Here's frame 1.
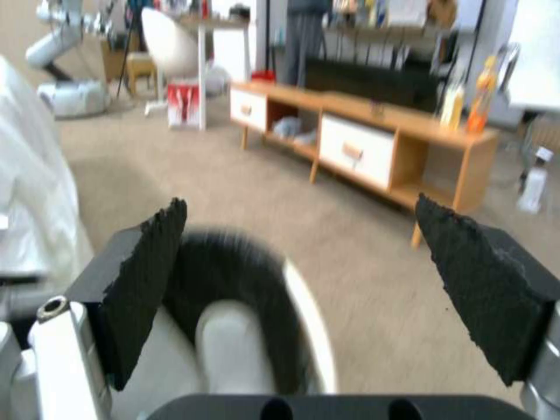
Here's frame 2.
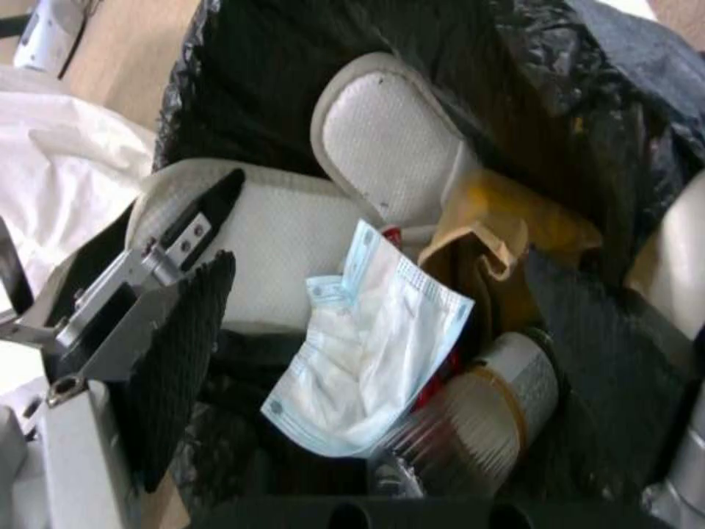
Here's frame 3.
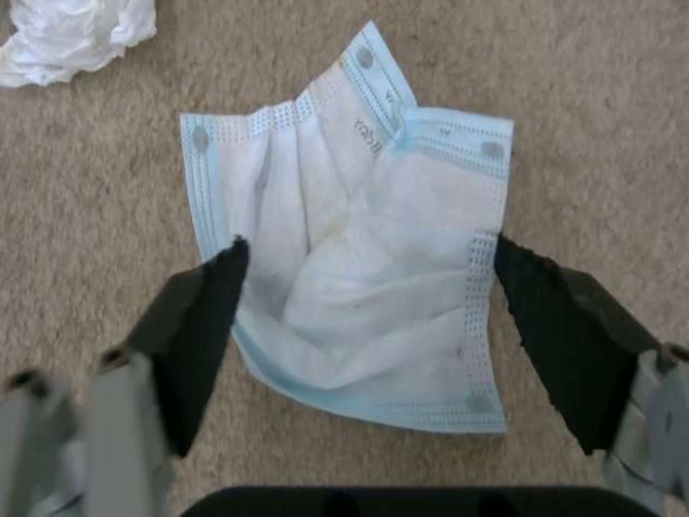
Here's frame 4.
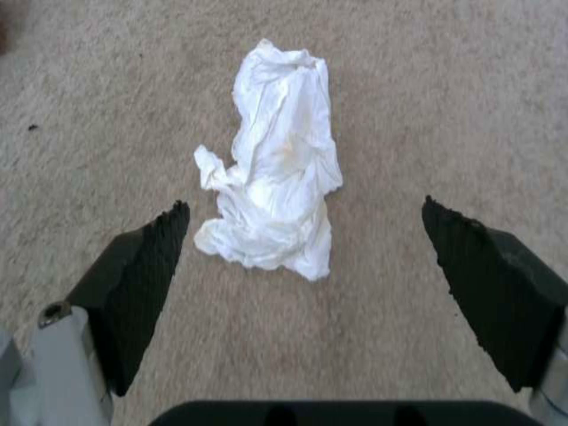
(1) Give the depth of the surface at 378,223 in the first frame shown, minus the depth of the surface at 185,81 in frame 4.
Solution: 1.2 metres
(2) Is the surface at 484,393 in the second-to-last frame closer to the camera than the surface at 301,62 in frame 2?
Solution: Yes
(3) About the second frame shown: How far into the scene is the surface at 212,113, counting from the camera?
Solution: 0.2 metres
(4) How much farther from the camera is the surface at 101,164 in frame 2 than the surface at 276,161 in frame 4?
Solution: 0.4 metres
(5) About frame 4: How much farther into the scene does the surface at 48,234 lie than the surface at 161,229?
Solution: 0.1 metres
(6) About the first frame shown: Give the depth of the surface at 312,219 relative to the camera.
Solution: 1.4 metres
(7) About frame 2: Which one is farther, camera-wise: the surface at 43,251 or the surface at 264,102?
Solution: The surface at 43,251
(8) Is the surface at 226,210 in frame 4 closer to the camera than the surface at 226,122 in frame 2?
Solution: Yes
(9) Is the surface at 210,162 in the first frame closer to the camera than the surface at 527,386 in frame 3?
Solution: No
